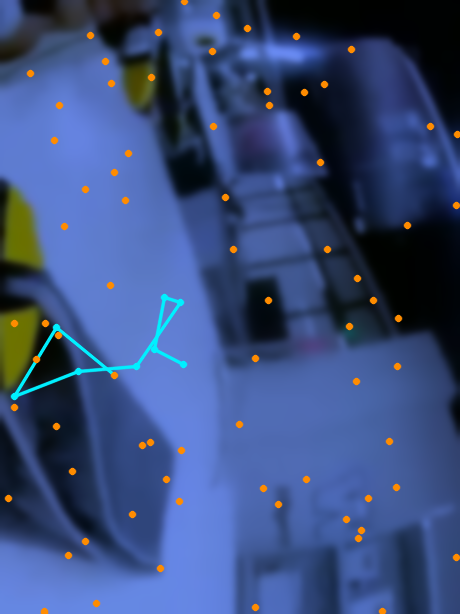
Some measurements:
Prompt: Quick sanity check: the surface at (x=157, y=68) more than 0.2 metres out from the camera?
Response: yes

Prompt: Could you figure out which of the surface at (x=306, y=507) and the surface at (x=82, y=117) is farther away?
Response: The surface at (x=306, y=507) sits farther back.

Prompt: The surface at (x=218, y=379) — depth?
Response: It's roughly 1.1 metres from the lens.

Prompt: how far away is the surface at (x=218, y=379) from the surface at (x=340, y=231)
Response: Roughly 4.6 metres in a straight line.

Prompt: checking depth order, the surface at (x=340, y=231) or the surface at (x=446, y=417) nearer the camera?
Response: I'd say the surface at (x=446, y=417).

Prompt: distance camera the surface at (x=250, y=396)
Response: That's 2.8 metres.

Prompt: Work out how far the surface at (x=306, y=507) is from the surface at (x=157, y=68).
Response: 2.9 metres

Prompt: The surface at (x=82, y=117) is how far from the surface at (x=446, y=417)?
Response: 3.4 metres

